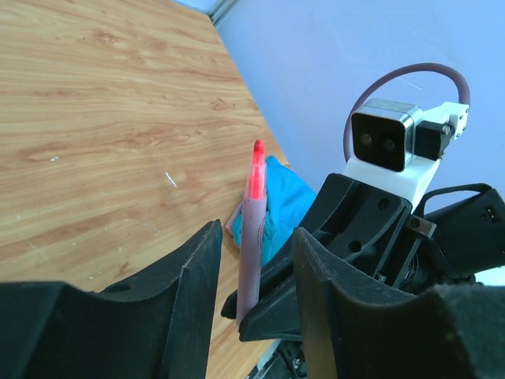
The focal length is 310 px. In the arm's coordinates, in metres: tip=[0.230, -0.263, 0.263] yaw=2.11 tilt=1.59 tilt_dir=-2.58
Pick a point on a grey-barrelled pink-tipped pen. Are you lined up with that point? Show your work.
Grey-barrelled pink-tipped pen: pixel (255, 193)
Going straight down, the gripper lands at: (255, 230)
Error right in the image: about -0.015 m
Error up in the image: about 0.003 m
Image right, in the arm's axes = (cos(yaw), sin(yaw)) = (cos(2.11), sin(2.11)) = (-0.513, 0.858)
Image up, in the arm's axes = (-sin(yaw), cos(yaw)) = (-0.858, -0.513)
Move = error right * image right + error up * image up = -0.015 * (-0.513, 0.858) + 0.003 * (-0.858, -0.513) = (0.005, -0.014) m
New position = tip + move = (0.230, -0.263) + (0.005, -0.014) = (0.235, -0.277) m
Length of the move = sqrt(0.005^2 + (-0.014)^2) = 0.015 m
Lined up (within 0.02 m)? 0.015 < 0.02, so yes
